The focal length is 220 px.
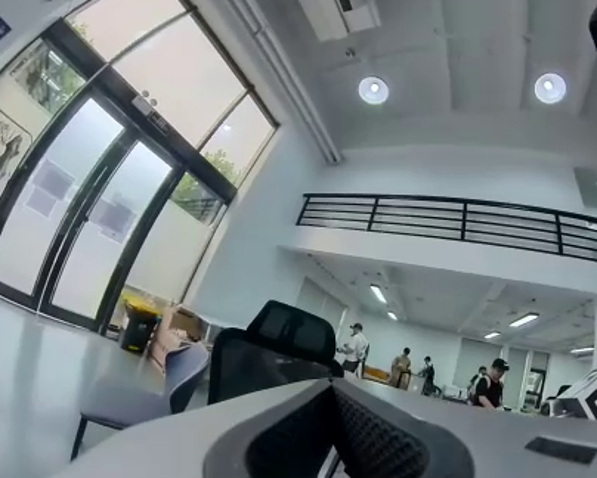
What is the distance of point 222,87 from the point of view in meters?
3.290

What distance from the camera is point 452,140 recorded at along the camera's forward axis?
3518 millimetres

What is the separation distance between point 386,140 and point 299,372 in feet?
15.594

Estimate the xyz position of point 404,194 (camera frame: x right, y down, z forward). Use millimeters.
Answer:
(1791, -811, 3561)

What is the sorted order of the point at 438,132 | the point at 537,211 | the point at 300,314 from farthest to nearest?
1. the point at 438,132
2. the point at 537,211
3. the point at 300,314

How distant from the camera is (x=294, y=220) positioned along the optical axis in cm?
454.3

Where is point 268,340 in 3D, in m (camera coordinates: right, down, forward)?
(-0.118, 0.365, 0.767)

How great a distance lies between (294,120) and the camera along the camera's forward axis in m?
4.220

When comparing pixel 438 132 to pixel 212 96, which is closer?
pixel 212 96

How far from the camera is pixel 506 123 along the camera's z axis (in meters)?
3.124

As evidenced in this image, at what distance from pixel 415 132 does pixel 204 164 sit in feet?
13.148

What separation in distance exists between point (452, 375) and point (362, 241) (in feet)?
17.333

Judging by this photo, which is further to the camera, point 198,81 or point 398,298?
point 398,298

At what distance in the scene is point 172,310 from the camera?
8.090ft

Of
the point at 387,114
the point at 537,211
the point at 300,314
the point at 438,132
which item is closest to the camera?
the point at 300,314

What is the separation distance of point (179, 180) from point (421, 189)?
372.0 cm

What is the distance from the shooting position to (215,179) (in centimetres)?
336.9

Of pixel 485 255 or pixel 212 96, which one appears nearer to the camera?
pixel 485 255

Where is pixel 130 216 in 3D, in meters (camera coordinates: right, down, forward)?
(-2.066, -0.315, 2.506)

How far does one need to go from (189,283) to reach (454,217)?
4.109 metres

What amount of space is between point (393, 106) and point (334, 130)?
4.811 feet

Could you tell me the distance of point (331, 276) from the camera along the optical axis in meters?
5.768

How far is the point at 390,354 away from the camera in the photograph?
5865 mm
